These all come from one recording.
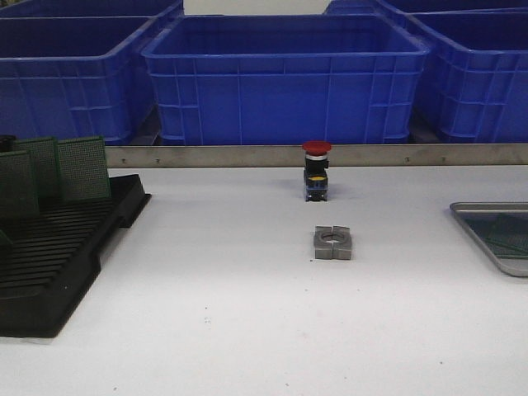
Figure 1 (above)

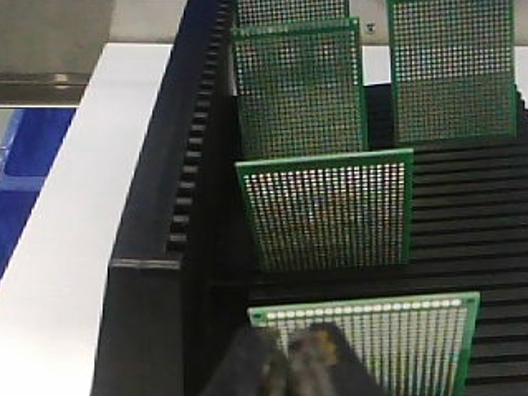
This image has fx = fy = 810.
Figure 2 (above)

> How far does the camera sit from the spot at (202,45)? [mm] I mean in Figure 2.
351
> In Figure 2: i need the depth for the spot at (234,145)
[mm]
367
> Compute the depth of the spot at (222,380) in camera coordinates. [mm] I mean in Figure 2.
103
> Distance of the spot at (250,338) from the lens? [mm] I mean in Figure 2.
116
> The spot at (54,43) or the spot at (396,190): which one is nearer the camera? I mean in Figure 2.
spot at (396,190)
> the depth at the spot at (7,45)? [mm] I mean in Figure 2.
582
